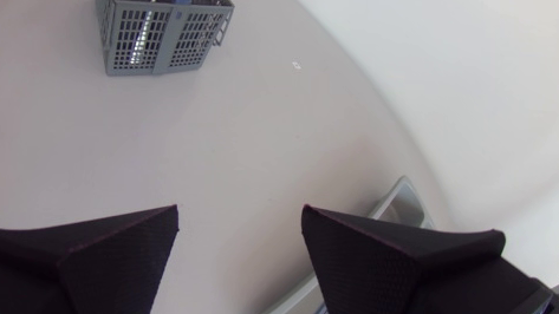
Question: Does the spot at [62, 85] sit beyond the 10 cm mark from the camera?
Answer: Yep.

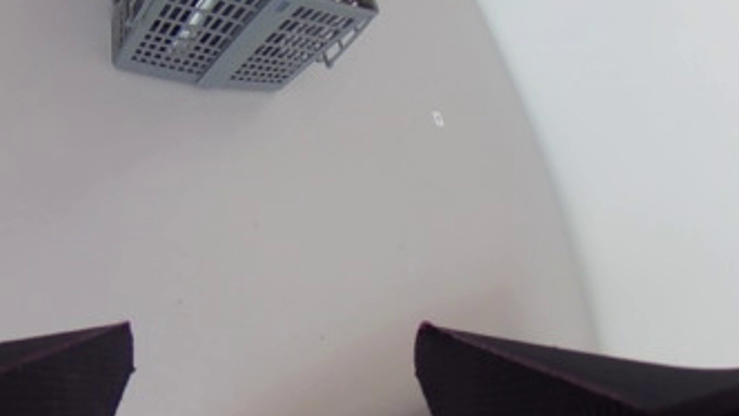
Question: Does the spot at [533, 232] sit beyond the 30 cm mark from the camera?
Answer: Yep.

